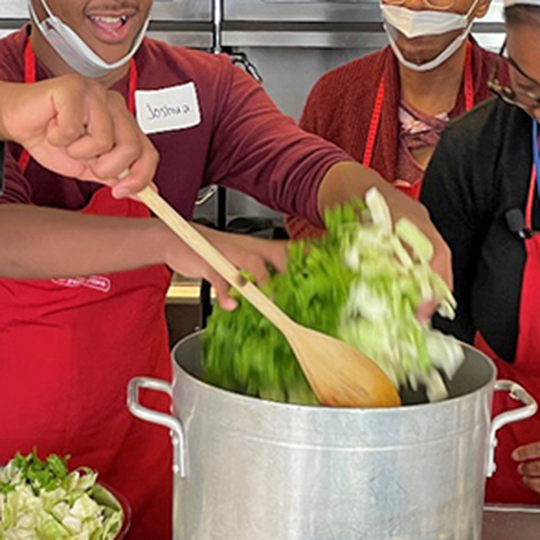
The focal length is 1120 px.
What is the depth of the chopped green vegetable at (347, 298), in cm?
114.6
